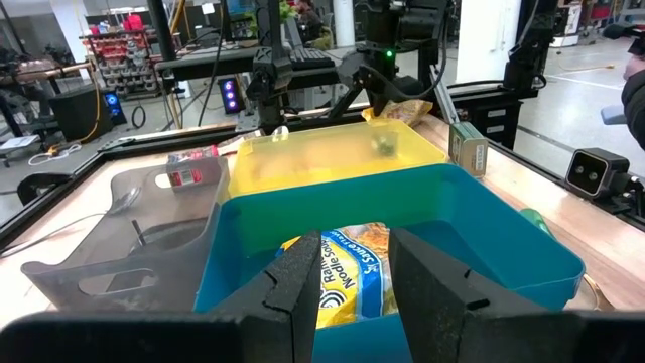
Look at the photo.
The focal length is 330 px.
1. Measured from the camera, is pixel (112, 239) farther than pixel (493, 54)?
No.
2. Verify: pixel (526, 136) has smaller depth from the camera than pixel (561, 286).
No.
3. Which has more distance from the camera: pixel (467, 182) or pixel (57, 131)?
Pixel (57, 131).
